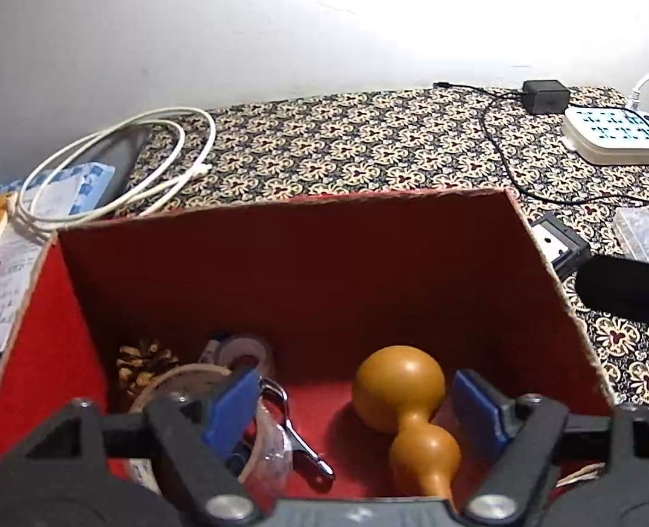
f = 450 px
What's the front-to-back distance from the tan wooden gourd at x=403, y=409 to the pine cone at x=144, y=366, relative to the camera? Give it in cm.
3.9 centimetres
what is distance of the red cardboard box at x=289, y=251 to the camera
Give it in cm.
27.3 centimetres
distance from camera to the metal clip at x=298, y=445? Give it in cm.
26.1 centimetres
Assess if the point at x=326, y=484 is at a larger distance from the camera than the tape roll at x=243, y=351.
no
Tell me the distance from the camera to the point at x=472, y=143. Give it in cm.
51.0 centimetres
